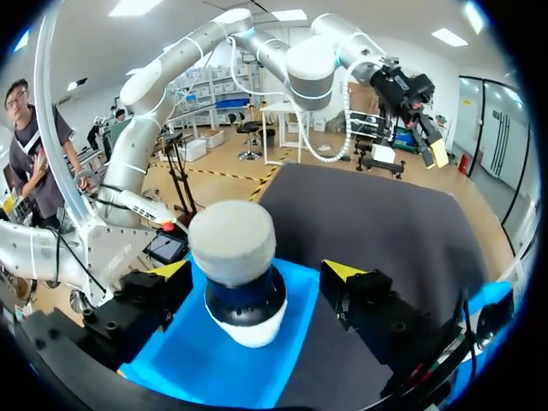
The bottle at column 233, row 244 and pixel column 222, row 121: which of them is farther from the lens? Reply in plain English.
Pixel column 222, row 121 is further away.
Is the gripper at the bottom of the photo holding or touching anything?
The gripper's jaws are open on either side of a white and dark container, and it doesn't look like they're gripping it.
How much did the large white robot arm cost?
Can't tell from the photo.
Distance from the bottle at column 233, row 244 to pixel column 380, row 282, in metres? Reply in plain English.
Around 0.072 metres.
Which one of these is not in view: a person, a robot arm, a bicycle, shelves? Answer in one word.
Bicycle
